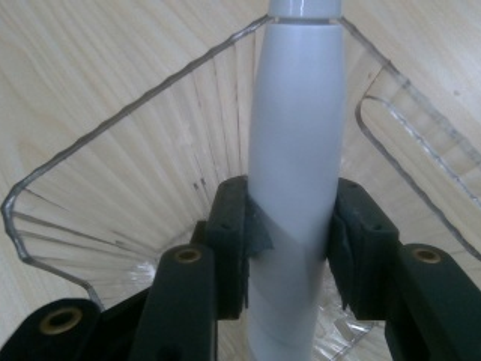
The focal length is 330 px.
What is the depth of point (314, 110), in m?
0.079
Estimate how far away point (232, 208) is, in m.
0.083
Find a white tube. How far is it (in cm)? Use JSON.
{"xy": [299, 86], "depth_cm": 7.8}
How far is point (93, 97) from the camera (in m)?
0.193
